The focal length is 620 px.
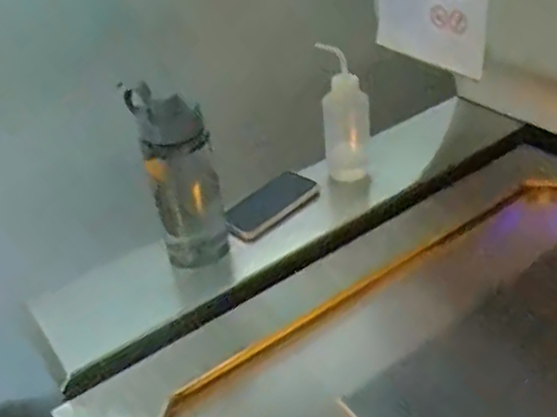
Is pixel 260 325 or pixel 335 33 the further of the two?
pixel 335 33

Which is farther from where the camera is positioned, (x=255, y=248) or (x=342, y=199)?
(x=342, y=199)

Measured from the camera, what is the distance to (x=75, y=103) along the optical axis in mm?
1033

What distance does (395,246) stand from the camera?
3.035 feet

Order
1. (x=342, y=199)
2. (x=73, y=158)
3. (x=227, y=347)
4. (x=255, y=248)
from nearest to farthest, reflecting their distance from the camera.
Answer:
(x=227, y=347) < (x=255, y=248) < (x=342, y=199) < (x=73, y=158)

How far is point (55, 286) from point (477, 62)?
2.893 ft

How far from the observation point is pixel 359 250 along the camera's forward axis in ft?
2.98

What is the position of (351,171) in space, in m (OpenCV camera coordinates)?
(0.123, -0.063, 1.046)

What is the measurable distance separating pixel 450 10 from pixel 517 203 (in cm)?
33.9

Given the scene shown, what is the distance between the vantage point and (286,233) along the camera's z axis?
93.7 cm

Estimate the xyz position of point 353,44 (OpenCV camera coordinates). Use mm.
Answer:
(134, -293, 1105)

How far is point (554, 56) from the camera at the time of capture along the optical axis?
3.009 ft

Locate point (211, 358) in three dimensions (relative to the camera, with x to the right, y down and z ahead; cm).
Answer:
(-8.3, 18.7, 77.4)

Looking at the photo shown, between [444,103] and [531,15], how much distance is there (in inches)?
13.84

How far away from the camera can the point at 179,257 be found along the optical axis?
3.038 feet

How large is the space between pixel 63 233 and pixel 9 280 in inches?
5.53

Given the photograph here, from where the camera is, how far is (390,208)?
0.97 metres

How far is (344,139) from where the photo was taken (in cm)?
102.7

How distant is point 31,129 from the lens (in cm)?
95.3

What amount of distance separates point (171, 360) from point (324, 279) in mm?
238

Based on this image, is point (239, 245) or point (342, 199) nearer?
point (239, 245)

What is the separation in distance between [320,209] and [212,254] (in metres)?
0.19

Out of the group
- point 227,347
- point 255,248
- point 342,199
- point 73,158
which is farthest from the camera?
point 73,158
